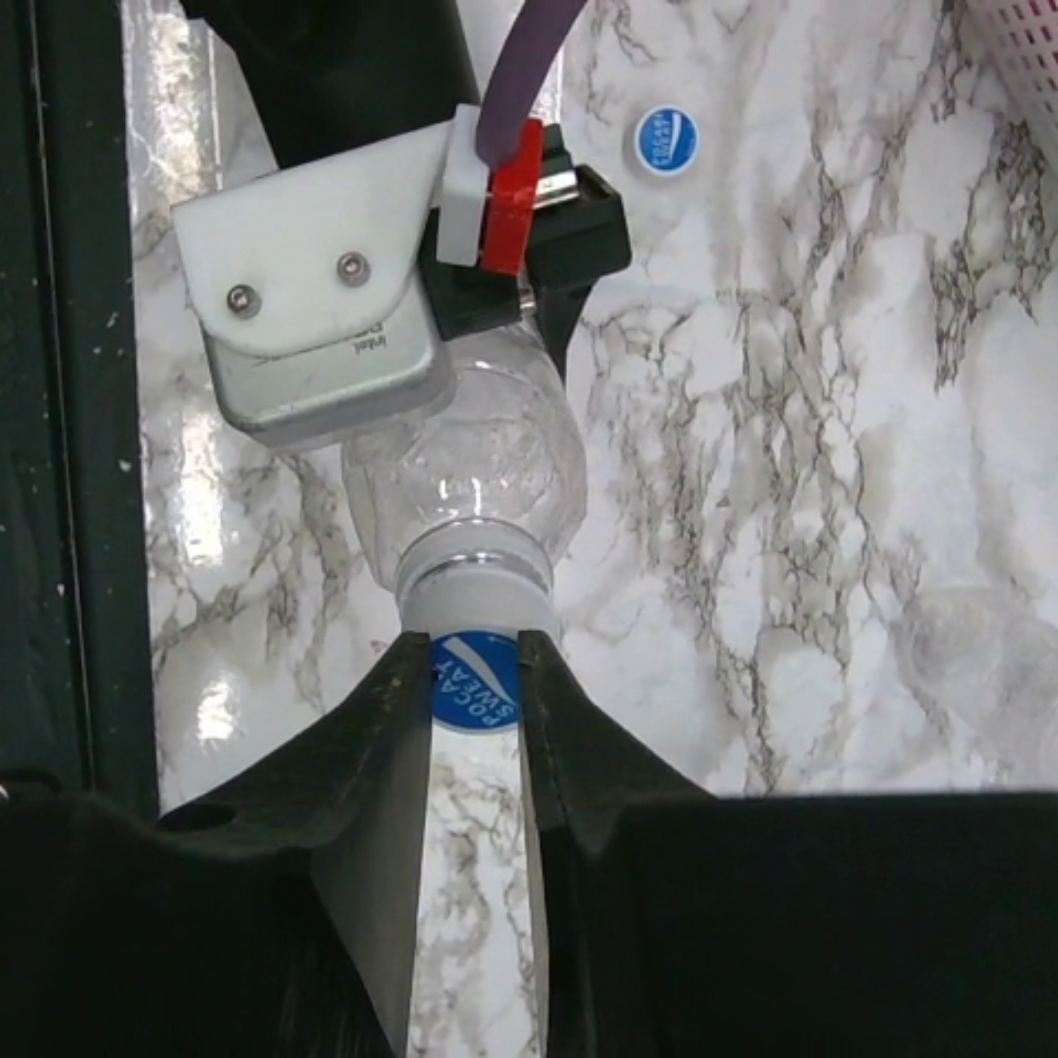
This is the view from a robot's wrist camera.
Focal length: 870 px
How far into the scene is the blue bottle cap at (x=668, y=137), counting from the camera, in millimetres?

It's roughly 361 millimetres from the lens.

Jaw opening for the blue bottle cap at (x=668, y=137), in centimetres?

About 2.7 centimetres.

